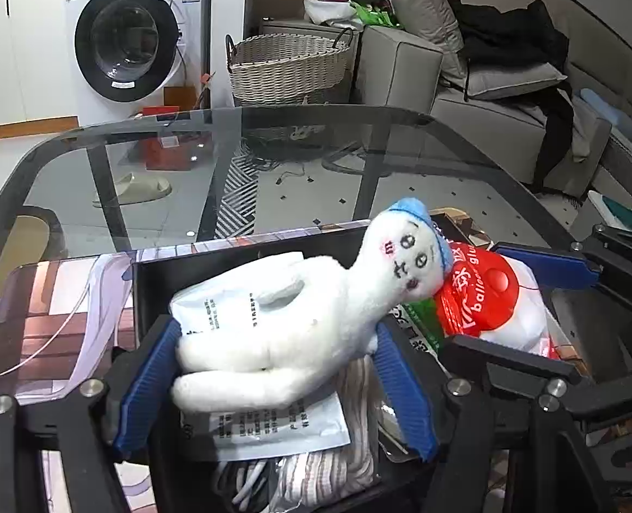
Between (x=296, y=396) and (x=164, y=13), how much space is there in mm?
1238

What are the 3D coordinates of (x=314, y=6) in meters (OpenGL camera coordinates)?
(0.026, 1.075, -1.156)

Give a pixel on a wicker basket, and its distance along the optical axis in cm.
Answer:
(287, 67), 92.1 cm

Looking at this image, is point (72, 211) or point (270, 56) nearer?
point (72, 211)

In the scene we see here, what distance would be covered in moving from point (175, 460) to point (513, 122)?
1492 millimetres

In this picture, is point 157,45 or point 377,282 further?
point 157,45

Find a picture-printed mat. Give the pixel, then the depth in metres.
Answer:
[50, 322], 0.173 metres

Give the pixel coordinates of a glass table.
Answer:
(169, 164)

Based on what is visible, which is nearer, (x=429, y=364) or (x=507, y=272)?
(x=429, y=364)

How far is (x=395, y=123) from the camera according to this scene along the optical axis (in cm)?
53.6

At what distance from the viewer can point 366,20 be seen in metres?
1.178

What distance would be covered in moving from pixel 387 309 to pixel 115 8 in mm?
1387

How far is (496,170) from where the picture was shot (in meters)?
0.449

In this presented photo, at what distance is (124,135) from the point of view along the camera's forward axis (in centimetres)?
38.9

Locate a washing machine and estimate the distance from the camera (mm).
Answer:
(131,33), 970 mm

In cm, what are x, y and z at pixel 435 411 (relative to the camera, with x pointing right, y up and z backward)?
(3.1, -3.9, -7.5)

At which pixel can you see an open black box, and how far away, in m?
(149, 284), 0.135 m

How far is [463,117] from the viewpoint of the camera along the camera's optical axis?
112.1cm

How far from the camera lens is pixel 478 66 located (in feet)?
3.642

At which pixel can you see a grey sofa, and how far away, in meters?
(486, 126), 1.146 meters

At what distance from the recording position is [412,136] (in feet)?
1.674

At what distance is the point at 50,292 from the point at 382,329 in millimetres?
230

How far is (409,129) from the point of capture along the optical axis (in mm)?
528
